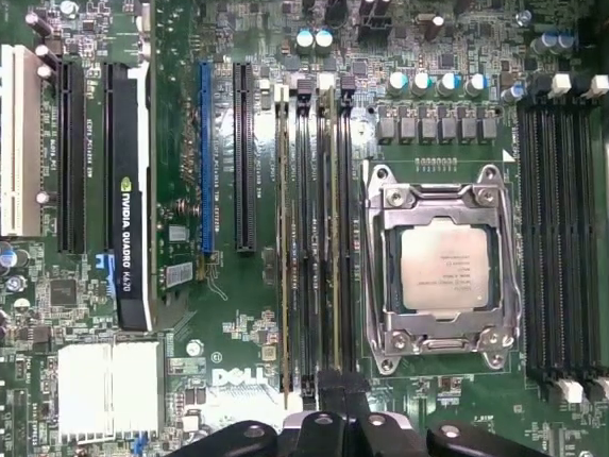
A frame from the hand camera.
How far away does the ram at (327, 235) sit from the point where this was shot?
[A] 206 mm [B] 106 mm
A
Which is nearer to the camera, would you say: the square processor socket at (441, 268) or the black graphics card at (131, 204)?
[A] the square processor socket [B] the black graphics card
B
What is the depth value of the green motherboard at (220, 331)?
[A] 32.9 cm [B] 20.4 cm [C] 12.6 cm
B
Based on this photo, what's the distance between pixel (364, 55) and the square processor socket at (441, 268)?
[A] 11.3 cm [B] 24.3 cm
A
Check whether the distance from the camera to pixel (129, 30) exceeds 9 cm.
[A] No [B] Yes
B
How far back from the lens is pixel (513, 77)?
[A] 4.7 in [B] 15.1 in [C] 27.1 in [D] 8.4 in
D
